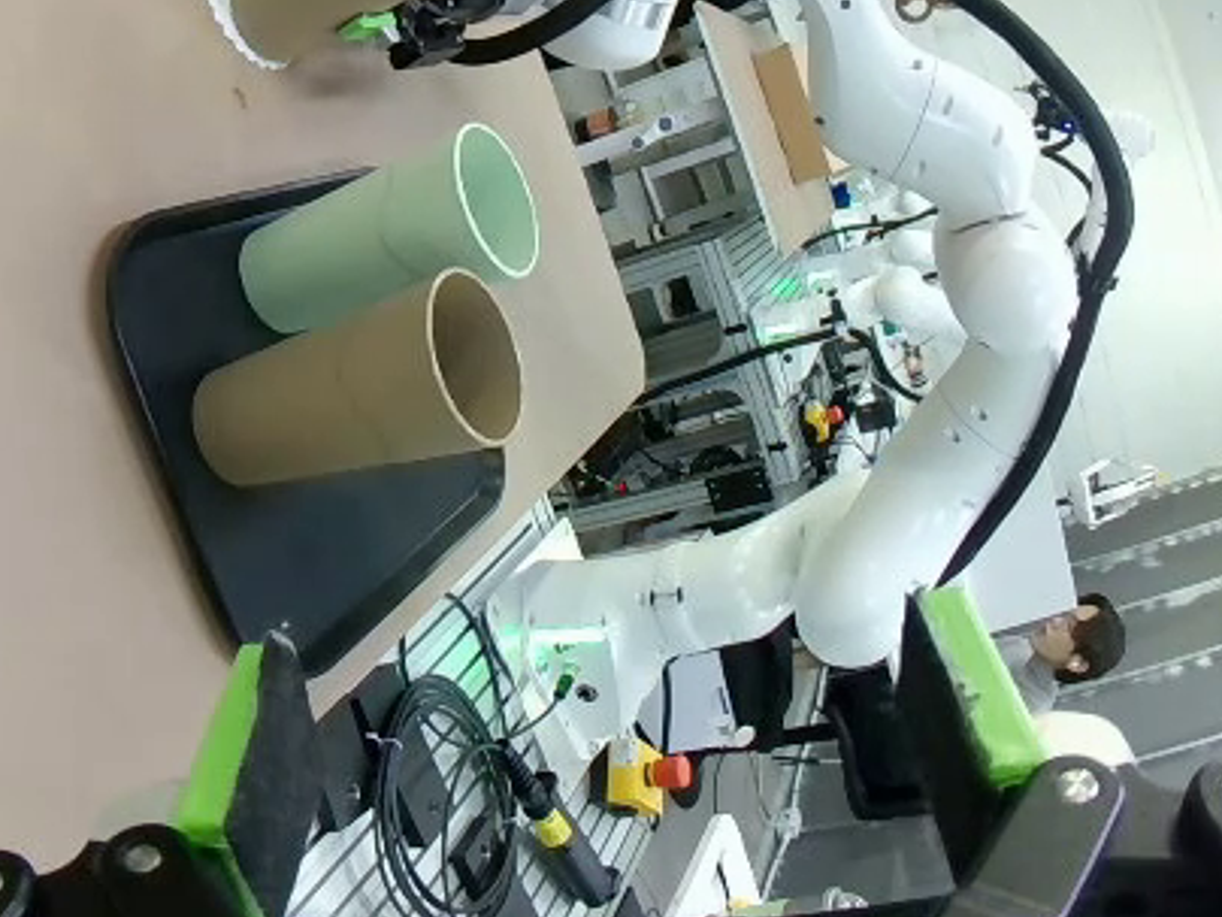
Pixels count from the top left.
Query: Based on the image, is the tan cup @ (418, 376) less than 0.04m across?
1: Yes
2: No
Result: 2
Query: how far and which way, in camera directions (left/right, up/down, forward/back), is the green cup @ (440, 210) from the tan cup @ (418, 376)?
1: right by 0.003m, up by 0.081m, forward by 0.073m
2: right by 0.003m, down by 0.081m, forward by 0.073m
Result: 1
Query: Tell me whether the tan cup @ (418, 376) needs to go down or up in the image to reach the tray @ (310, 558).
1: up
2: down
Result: 2
